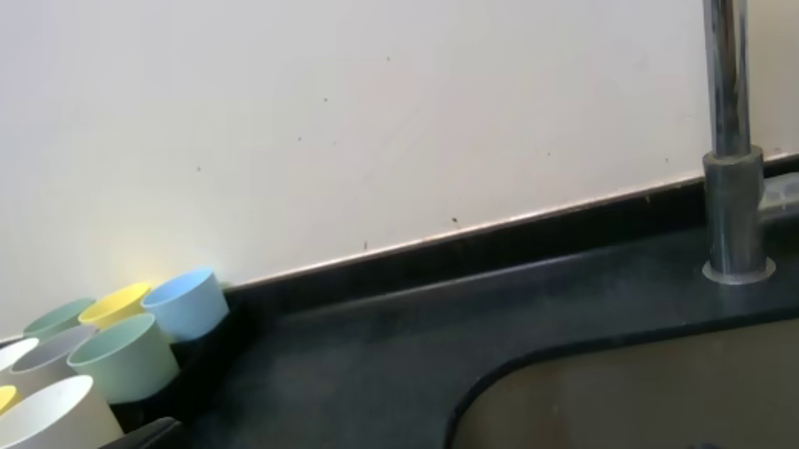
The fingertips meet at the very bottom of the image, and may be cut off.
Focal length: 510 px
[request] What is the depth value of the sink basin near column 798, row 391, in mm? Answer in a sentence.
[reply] It's roughly 346 mm from the lens.
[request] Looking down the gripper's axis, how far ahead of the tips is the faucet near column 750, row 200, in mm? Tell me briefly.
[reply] 267 mm.
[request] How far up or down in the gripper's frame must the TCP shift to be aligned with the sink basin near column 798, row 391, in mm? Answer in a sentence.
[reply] Shift 157 mm down.
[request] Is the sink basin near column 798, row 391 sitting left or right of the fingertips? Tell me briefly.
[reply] Right.
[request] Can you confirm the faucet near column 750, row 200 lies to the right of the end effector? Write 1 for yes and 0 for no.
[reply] 1
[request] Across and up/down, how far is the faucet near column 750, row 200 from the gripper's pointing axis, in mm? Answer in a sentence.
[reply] Move the gripper 218 mm right and 43 mm down.
